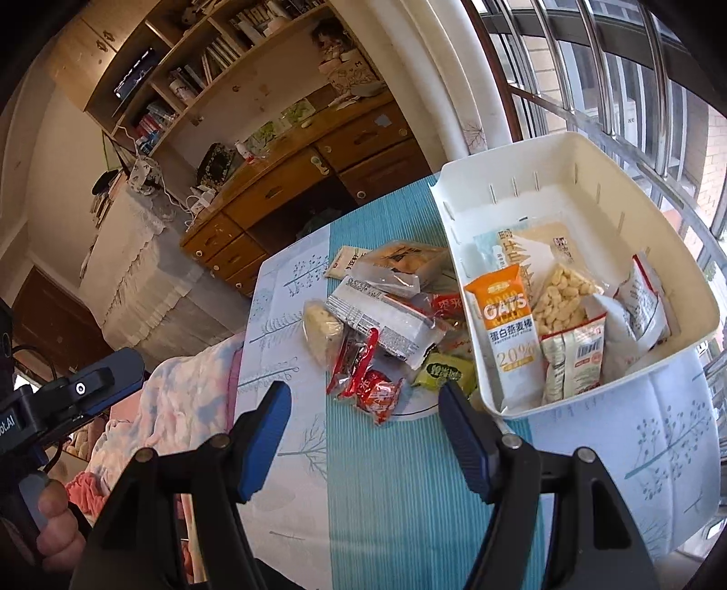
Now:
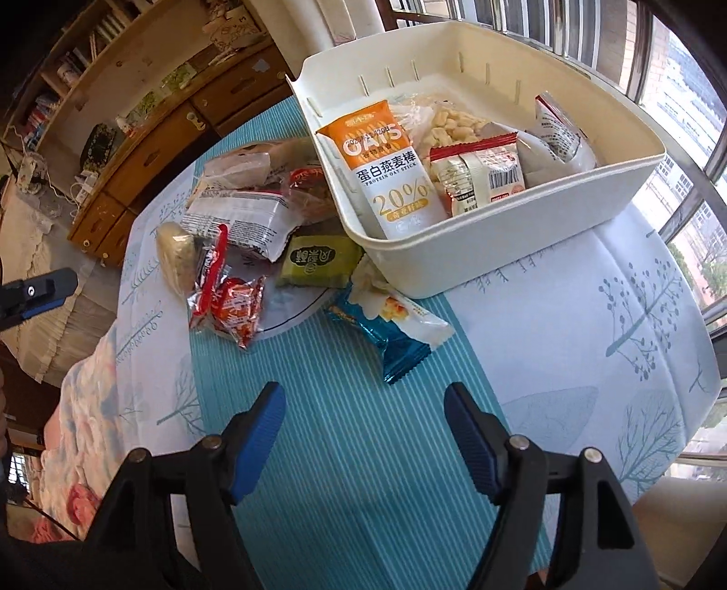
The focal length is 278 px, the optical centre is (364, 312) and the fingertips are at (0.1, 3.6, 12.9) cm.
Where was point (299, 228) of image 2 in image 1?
[436, 345]
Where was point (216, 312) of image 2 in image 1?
[363, 398]
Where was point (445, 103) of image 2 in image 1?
[561, 246]
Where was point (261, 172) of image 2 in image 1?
[410, 291]
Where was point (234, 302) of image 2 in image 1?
[379, 394]
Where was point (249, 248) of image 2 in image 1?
[395, 355]
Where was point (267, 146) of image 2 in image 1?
[413, 257]
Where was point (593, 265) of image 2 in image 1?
[639, 407]
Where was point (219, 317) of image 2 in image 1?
[364, 401]
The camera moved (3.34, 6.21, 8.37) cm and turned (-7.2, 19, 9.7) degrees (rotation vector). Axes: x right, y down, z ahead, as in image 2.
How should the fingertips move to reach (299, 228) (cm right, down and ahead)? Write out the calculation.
Same point in image 1: (436, 345)
Lens distortion: too large to triangulate
Depth by eye ≈ 21.7 cm
Right of the camera ≈ -5.4 cm
Down from the camera ≈ -7.0 cm
From the fingertips = (right, down, depth) - fingertips = (-5.4, -7.0, 21.7) - (0.1, 3.6, 12.9) = (-5.5, -10.6, 8.8) cm
Would the fingertips close on that exact spot? no
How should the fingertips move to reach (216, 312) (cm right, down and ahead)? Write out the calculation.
Same point in image 1: (363, 398)
Lens distortion: too large to triangulate
Depth by eye ≈ 19.9 cm
Right of the camera ≈ -11.7 cm
Down from the camera ≈ -0.1 cm
From the fingertips = (right, down, depth) - fingertips = (-11.7, -0.1, 19.9) - (0.1, 3.6, 12.9) = (-11.8, -3.7, 7.0) cm
Would the fingertips close on that exact spot? no
